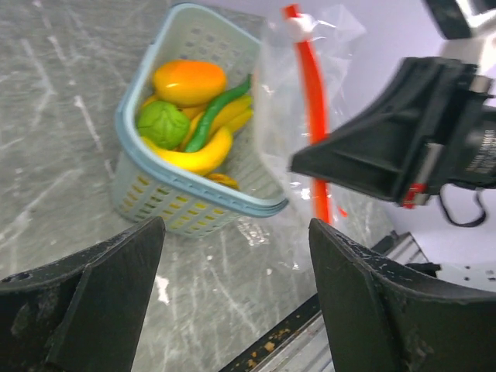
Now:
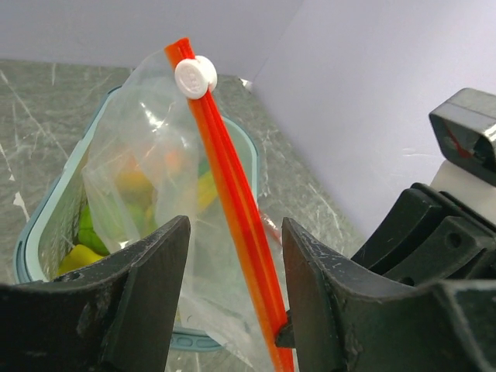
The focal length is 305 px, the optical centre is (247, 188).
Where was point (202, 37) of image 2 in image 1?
out of view
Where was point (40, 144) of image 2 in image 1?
[92, 56]
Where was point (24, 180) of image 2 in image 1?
[82, 86]
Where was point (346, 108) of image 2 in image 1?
[369, 59]
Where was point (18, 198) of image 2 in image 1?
[78, 100]
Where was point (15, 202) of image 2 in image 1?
[76, 104]
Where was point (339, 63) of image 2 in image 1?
[369, 13]
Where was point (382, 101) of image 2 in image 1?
[404, 54]
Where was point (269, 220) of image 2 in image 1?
hidden
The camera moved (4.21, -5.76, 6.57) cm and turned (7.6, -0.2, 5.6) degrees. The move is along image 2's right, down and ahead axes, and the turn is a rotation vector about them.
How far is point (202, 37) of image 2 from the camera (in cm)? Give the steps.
Same point in image 1: out of view, so can't triangulate
Depth by eye ≈ 70.3 cm
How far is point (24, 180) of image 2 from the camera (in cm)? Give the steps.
Same point in image 1: (82, 86)
Lens distortion: small
Without the rotation = (82, 86) rotated by (-7.6, 0.2, -5.6) degrees = (82, 145)
Parallax in x = 82 − 24 = 58 px
Pixels from centre = 82 − 247 = -165 px
Depth = (focal length × move right − pixels from centre × move ahead) / parallax = (305 × 4.21 − (-165) × 6.57) / 58 = (1284.05 − (-1084.05)) / 58 = 2368.1 / 58 = 40.8 cm
